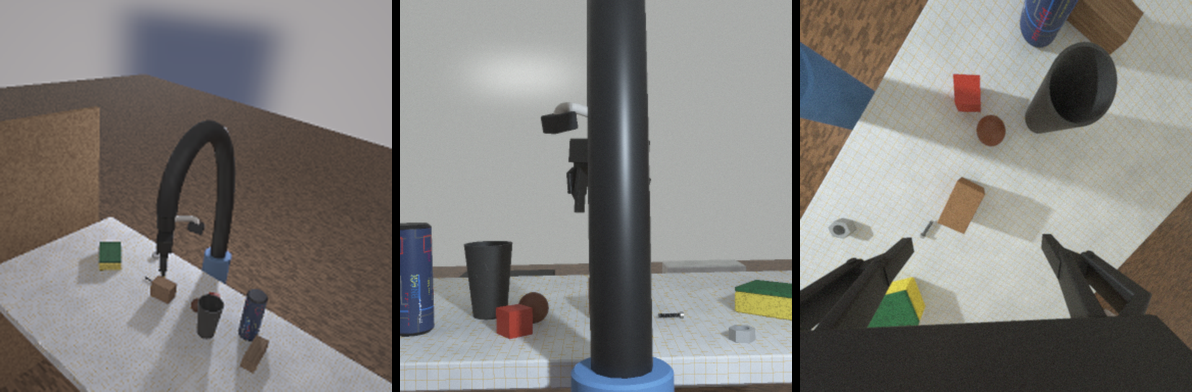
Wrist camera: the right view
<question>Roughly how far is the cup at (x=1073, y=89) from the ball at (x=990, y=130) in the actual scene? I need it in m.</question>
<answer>My estimate is 0.106 m.</answer>
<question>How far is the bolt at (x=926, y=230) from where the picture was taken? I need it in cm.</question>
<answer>Close to 24.6 cm.</answer>
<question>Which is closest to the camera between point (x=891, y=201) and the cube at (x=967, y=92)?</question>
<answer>The closer one is the cube at (x=967, y=92).</answer>
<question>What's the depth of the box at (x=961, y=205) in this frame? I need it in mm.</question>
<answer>It's about 199 mm away.</answer>
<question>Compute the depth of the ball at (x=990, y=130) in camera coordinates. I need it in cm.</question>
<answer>19.2 cm from the camera.</answer>
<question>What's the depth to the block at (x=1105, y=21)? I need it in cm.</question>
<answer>Its depth is about 18.7 cm.</answer>
